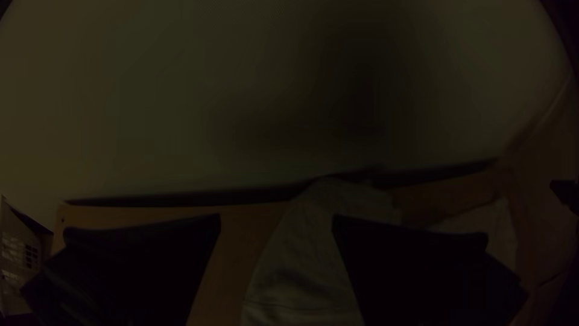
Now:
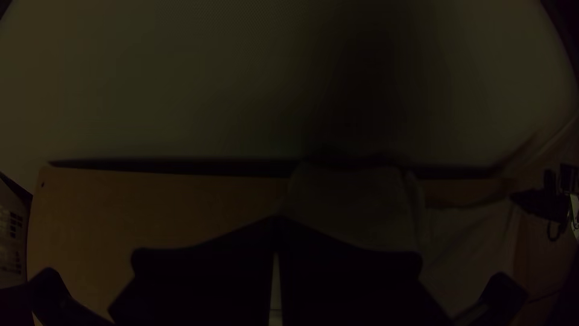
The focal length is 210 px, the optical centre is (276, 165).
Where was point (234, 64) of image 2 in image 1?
[204, 123]
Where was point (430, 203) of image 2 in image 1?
[402, 210]
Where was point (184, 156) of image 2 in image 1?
[180, 192]
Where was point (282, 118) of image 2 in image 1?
[250, 157]
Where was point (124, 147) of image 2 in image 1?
[131, 188]
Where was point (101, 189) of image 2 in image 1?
[115, 222]
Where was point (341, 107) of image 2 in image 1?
[295, 142]
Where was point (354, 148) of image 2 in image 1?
[319, 171]
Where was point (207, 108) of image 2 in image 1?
[191, 156]
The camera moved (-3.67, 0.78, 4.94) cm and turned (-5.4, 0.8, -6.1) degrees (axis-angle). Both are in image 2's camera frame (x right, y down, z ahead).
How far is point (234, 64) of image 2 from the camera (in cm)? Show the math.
Same point in image 1: (204, 123)
Lens distortion: too large to triangulate
Depth: about 13.8 cm
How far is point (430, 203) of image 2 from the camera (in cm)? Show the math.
Same point in image 1: (402, 210)
Lens distortion: too large to triangulate
Depth: about 23.3 cm
